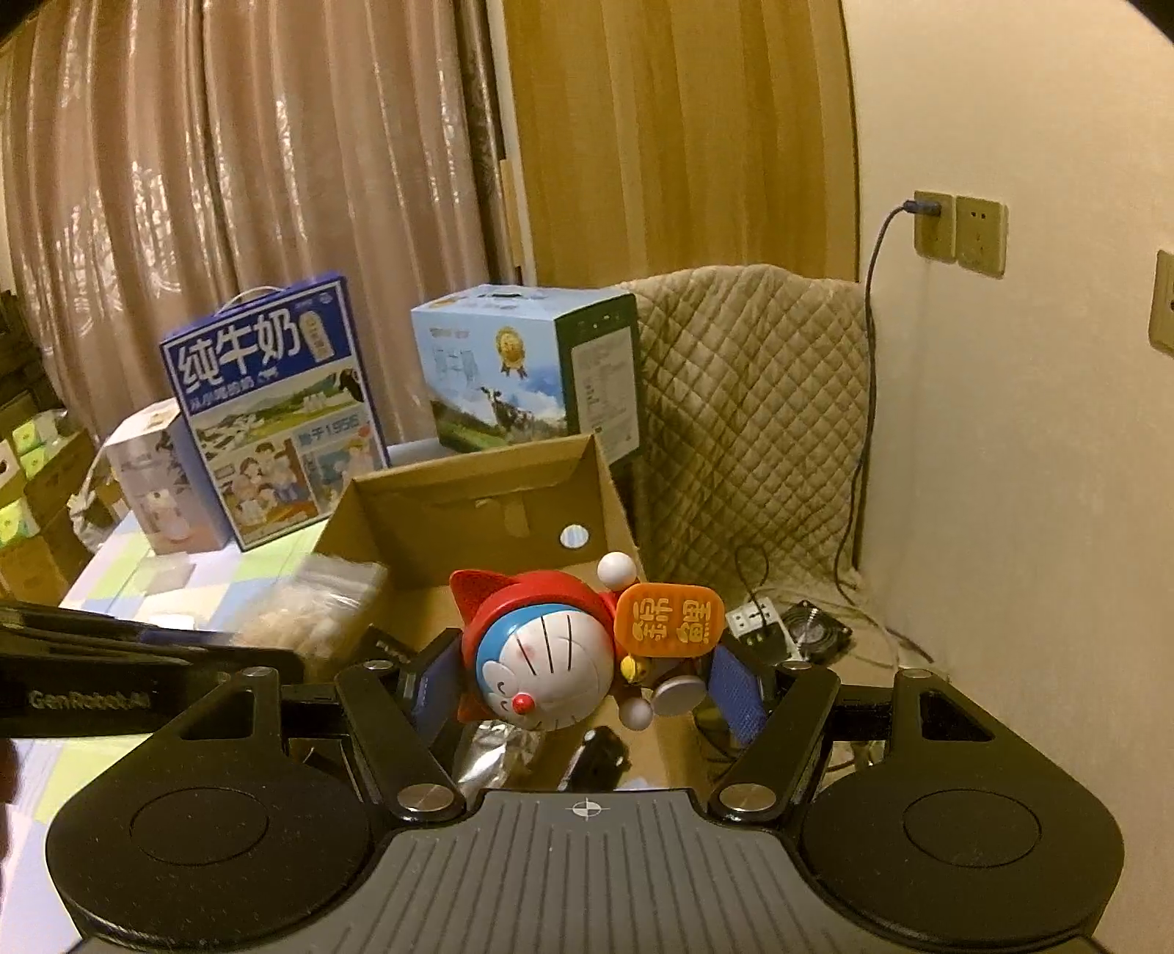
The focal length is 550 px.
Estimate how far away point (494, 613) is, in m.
0.121
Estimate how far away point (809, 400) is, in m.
0.754
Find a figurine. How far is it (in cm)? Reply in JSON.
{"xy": [548, 643], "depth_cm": 11.6}
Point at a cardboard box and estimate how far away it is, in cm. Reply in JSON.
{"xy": [519, 362], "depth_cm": 55.0}
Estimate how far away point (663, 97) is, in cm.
56.8
